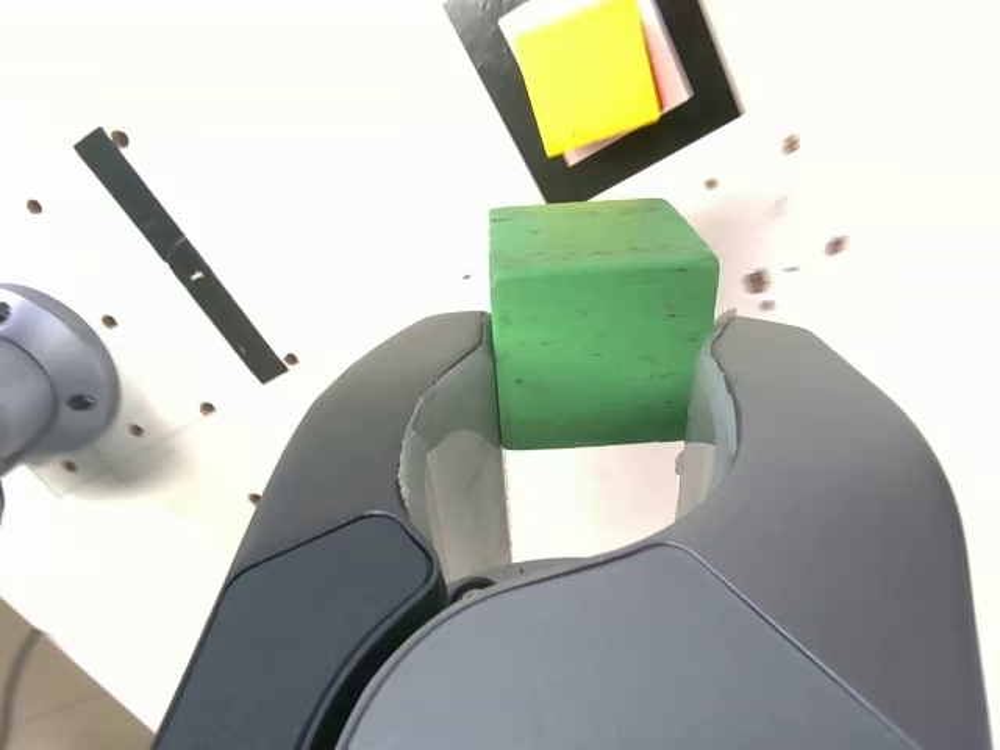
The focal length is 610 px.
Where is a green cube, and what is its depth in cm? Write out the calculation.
Location: (602, 288)
Opposite edges: (492, 328), (713, 318)
Size in pixels = √((713 - 492)² + (328 - 318)²) = 221 px
True size ≈ 3.7 cm
Depth = focal length × true size / size in pixels = 610 × 3.7 / 221 = 10.2 cm
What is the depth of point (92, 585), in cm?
42.9
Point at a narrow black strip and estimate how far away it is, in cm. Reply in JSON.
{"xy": [96, 149], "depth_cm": 30.1}
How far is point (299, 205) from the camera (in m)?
0.307
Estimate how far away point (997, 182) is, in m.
0.281
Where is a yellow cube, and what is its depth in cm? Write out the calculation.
Location: (585, 61)
Opposite edges: (529, 93), (647, 57)
Size in pixels = √((647 - 529)² + (93 - 57)²) = 123 px
True size ≈ 5.2 cm
Depth = focal length × true size / size in pixels = 610 × 5.2 / 123 = 25.8 cm
